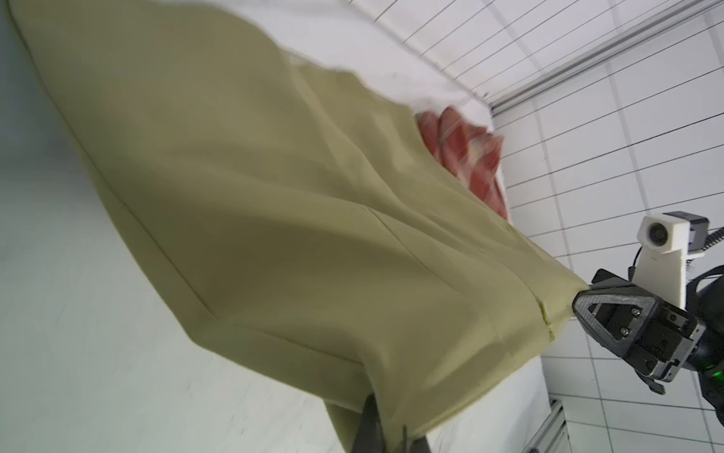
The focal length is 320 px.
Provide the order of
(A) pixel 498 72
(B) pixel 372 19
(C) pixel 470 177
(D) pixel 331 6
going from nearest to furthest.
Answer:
(D) pixel 331 6
(B) pixel 372 19
(C) pixel 470 177
(A) pixel 498 72

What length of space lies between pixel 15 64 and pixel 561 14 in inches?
29.80

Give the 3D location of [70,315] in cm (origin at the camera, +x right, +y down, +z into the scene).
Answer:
(-19.0, 5.4, 22.1)

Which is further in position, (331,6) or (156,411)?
(331,6)

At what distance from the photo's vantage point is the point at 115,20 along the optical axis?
0.24 meters

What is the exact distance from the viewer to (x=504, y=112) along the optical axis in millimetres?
843

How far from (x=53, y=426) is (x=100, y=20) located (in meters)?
0.25

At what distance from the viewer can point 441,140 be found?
56.9cm

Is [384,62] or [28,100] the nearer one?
[28,100]

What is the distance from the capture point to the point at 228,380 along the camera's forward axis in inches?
10.88

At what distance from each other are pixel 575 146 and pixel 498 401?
0.56 m

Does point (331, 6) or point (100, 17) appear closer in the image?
point (100, 17)

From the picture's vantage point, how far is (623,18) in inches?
24.05

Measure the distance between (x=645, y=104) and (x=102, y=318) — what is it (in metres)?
0.92

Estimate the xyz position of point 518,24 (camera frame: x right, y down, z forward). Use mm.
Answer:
(301, -362, 595)

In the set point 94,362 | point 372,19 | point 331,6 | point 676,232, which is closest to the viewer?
point 94,362

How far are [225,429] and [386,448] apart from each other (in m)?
0.25

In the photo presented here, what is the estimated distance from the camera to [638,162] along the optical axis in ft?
2.10

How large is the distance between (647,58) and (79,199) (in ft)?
3.08

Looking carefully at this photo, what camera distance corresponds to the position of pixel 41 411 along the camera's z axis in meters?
0.20

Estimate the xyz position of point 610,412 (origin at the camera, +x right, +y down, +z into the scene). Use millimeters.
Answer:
(558, 392, 680)

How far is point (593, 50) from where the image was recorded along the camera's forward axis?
2.248ft

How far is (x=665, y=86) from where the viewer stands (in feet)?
2.00
